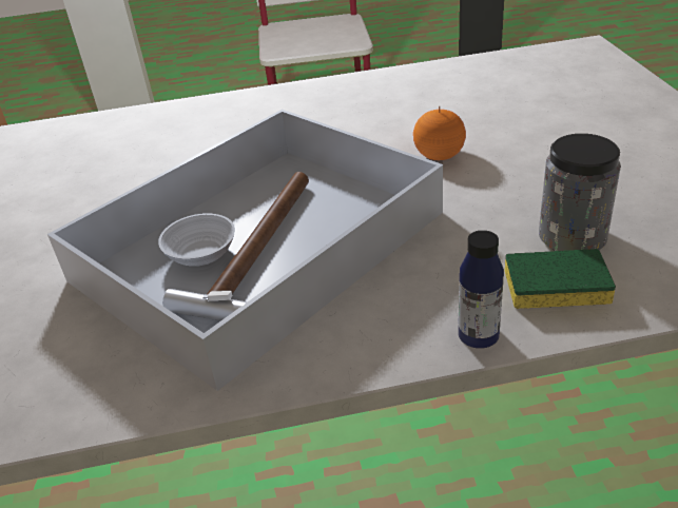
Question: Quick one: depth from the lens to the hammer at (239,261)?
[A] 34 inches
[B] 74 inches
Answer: [A] 34 inches

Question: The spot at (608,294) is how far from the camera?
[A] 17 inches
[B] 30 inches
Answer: [B] 30 inches

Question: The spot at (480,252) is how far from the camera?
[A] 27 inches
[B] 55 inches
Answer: [A] 27 inches

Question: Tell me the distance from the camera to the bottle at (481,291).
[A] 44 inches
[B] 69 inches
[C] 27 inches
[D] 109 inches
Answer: [C] 27 inches

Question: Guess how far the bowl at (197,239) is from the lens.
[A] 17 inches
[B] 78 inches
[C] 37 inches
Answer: [C] 37 inches

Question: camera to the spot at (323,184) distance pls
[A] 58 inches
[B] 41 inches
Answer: [B] 41 inches

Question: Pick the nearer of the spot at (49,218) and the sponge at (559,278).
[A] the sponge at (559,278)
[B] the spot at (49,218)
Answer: [A] the sponge at (559,278)

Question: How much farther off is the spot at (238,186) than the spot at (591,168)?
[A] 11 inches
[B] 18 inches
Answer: [A] 11 inches

